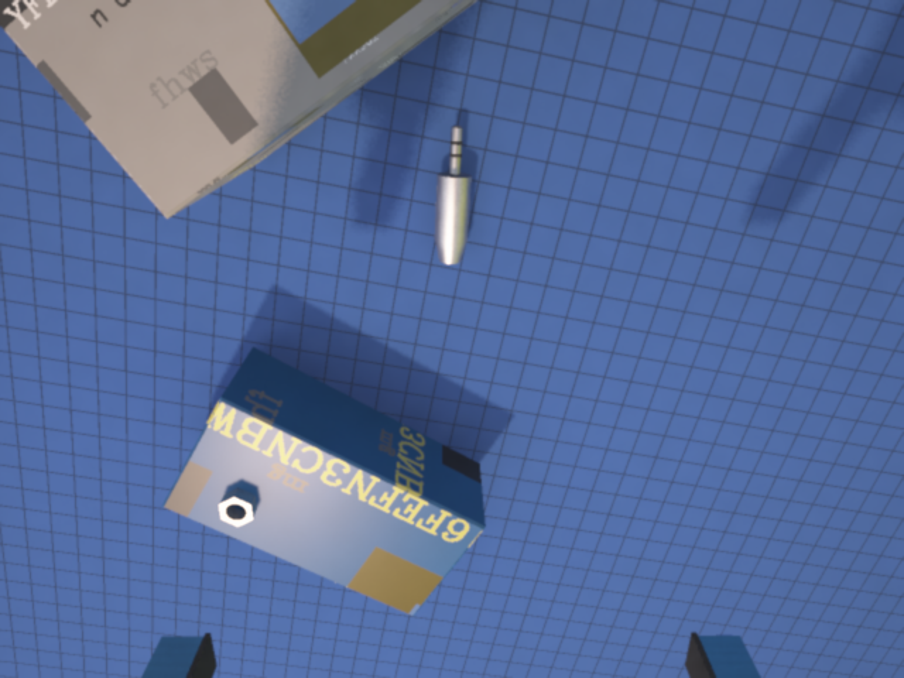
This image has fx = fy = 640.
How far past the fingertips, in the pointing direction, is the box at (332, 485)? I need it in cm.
About 6.7 cm.

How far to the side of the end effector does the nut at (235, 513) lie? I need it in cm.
Left 6.7 cm.

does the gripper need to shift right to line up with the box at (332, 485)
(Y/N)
N.

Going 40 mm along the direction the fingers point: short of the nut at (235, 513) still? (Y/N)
Y.

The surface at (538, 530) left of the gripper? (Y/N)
N.

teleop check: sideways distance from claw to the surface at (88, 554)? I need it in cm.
Left 14.4 cm.

